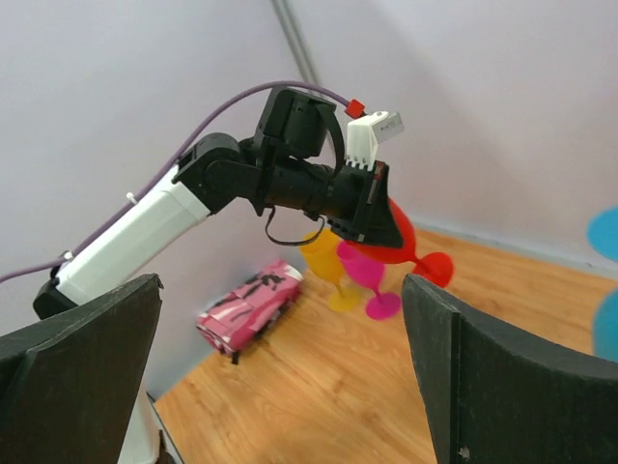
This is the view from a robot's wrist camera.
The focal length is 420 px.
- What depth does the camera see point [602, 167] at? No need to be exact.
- 0.63m
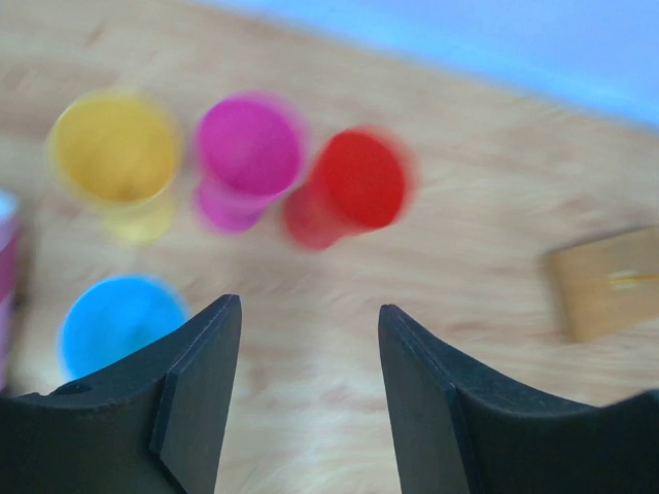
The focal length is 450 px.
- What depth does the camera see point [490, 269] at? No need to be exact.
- 0.59m
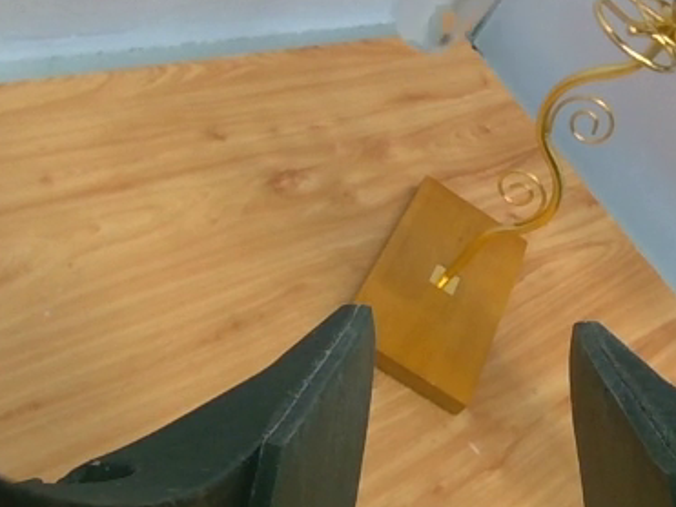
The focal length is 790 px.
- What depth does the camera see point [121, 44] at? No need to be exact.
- 0.73m
